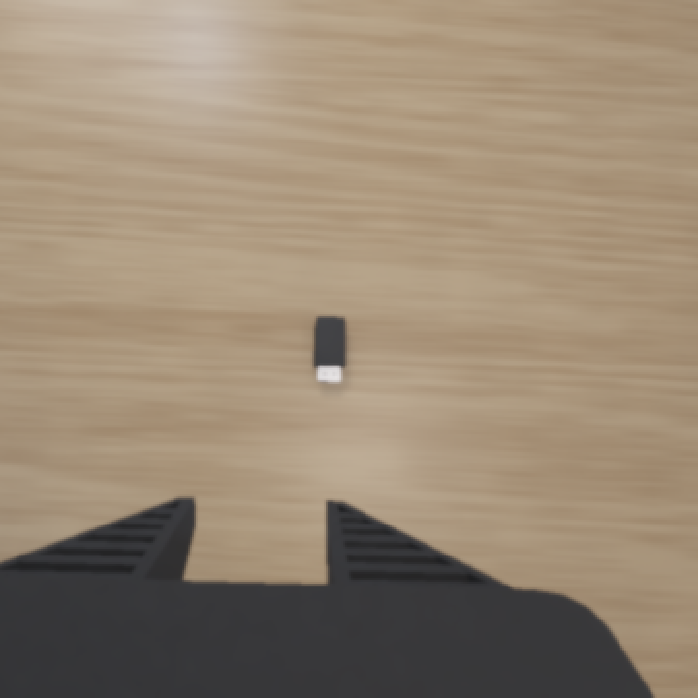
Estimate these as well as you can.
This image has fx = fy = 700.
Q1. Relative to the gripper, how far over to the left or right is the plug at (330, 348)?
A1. right 25 millimetres

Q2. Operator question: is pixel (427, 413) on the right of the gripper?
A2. yep

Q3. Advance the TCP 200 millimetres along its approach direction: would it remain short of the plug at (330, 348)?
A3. yep

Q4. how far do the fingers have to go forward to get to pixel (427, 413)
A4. 278 millimetres

